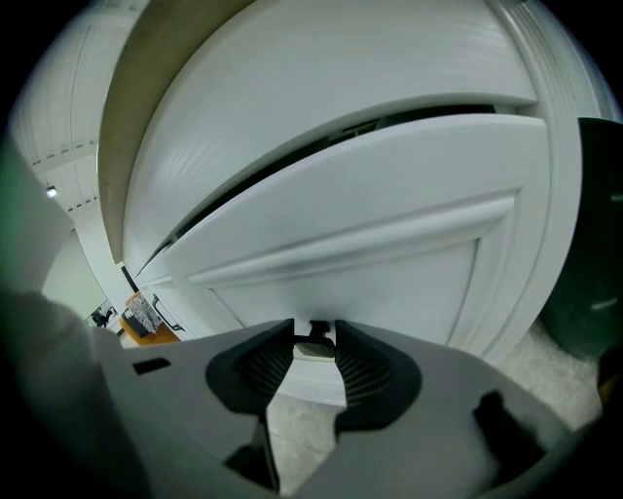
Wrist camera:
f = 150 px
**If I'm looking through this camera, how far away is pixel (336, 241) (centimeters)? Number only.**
6.3

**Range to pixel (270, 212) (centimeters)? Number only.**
6.7

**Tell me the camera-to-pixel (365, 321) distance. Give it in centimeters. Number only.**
9.5

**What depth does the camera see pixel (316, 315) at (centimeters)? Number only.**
10.1

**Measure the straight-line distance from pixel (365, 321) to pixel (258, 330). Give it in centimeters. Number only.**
7.3

